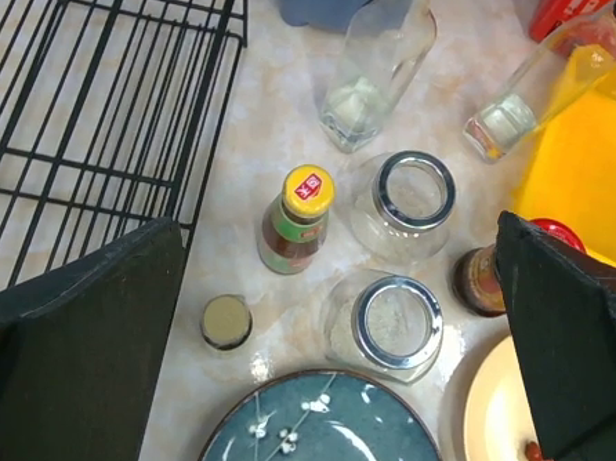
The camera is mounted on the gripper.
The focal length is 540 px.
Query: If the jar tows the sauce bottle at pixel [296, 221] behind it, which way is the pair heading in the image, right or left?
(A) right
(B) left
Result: A
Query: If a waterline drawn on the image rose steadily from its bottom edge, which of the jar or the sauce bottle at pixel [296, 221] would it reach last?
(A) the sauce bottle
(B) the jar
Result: A
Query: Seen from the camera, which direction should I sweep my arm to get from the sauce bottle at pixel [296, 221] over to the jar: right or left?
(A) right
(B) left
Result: A
